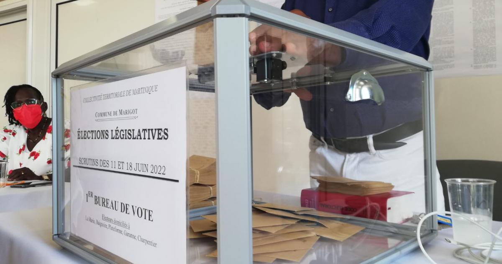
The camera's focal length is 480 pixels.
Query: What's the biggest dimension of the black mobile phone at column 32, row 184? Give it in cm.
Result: About 16.4 centimetres.
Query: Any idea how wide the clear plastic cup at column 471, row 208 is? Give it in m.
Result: That'd be about 0.066 metres.
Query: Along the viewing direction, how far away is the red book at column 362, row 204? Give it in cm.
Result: Estimated at 73.4 centimetres.
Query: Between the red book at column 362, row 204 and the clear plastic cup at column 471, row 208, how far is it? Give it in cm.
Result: 16.6 centimetres
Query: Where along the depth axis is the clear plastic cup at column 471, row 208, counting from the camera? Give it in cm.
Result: I'd estimate 73.5 centimetres.
